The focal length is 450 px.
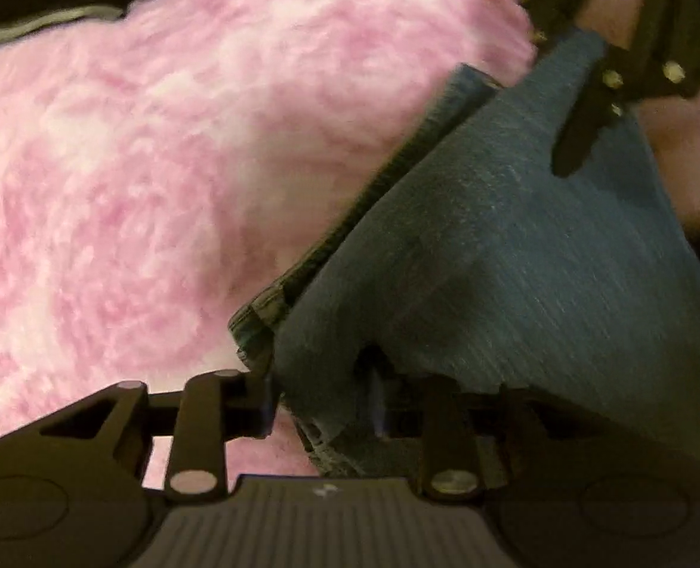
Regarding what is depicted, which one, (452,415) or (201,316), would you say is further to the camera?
(201,316)

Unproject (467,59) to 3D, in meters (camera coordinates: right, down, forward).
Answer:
(0.078, -0.144, 0.254)

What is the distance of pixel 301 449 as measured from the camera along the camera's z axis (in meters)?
0.231

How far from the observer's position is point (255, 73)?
0.237 meters

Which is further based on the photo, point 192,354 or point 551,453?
point 192,354

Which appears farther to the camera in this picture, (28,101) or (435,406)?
(28,101)

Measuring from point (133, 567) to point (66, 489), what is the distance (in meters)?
0.020

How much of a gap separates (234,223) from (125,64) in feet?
0.431

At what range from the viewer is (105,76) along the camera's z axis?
226mm

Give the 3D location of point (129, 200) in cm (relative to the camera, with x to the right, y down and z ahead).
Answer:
(-12.3, -4.6, 22.5)

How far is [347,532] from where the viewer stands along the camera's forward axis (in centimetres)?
5.4

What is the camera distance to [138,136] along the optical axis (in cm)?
22.7

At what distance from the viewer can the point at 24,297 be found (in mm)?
214

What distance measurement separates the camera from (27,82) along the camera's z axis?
0.719 ft

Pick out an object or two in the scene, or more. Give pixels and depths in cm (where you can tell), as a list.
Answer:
- pink fluffy blanket (95, 178): 22.3 cm
- dark blue-grey folded garment (511, 250)

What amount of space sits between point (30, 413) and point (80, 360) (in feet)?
0.177

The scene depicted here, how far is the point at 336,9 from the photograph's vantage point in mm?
245

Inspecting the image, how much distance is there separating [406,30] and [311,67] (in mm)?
69
